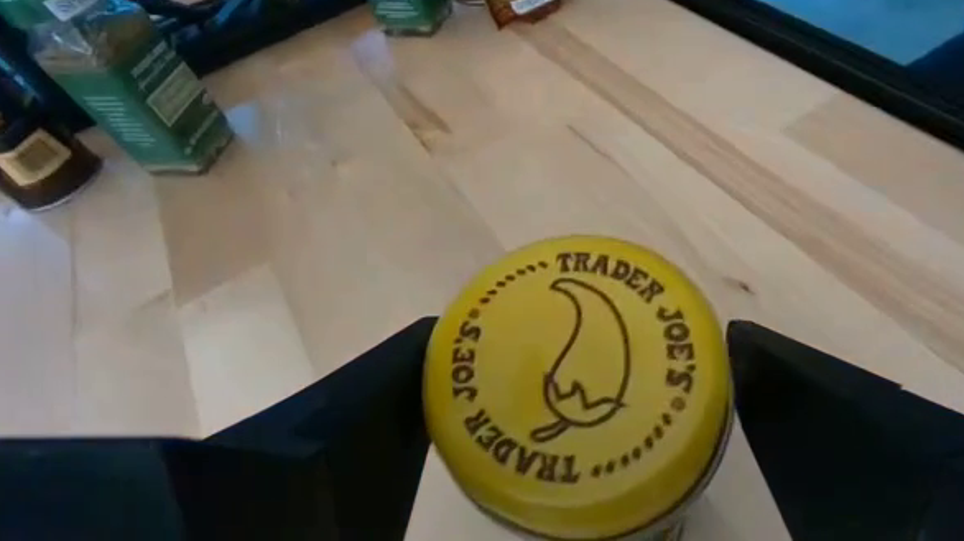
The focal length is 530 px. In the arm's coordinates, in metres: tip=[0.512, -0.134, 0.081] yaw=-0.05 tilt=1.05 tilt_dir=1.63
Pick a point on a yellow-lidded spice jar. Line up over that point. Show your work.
Yellow-lidded spice jar: at (576, 383)
Spot straight below the gripper: (572, 343)
Gap right in the picture ≈ 0.003 m
Gap up in the picture ≈ -0.020 m
Picture right, in the arm's axes = (cos(yaw), sin(yaw)) = (cos(-0.05), sin(-0.05)) = (0.999, -0.050)
Picture up, in the arm's axes = (-sin(yaw), cos(yaw)) = (0.050, 0.999)
Move = gap right × picture right + gap up × picture up = 0.003 × (0.999, -0.050) + (-0.020) × (0.050, 0.999) = (0.002, -0.020) m
New position = tip + move = (0.512, -0.134) + (0.002, -0.020) = (0.514, -0.154) m
Distance to move = √(0.002² + (-0.020)²) = 0.02010 m
Already lined up (within 0.02 m)? 0.02010 ≥ 0.02, so no
